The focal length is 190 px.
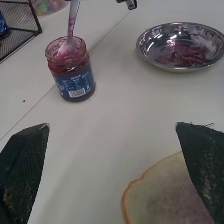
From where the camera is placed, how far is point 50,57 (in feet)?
0.727

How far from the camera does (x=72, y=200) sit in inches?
7.24

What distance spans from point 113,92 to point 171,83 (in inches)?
3.41

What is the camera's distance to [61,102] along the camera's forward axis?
0.912 feet

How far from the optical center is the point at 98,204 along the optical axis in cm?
18.0

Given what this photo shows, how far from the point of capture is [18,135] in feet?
0.239

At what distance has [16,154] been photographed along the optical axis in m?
0.063

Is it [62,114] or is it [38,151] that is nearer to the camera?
[38,151]

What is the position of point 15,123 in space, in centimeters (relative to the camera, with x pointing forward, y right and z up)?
(26.0, -14.1, -1.8)

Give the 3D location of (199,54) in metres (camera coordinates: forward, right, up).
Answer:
(0.313, 0.144, 0.096)

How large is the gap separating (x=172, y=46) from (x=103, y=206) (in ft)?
0.924

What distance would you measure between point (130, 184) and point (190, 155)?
4.32 inches

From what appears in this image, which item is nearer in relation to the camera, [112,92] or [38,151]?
[38,151]

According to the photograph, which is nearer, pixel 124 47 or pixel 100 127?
pixel 100 127

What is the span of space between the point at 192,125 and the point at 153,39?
0.281 m

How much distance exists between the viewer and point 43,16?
50.5cm

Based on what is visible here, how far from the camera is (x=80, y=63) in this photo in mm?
232
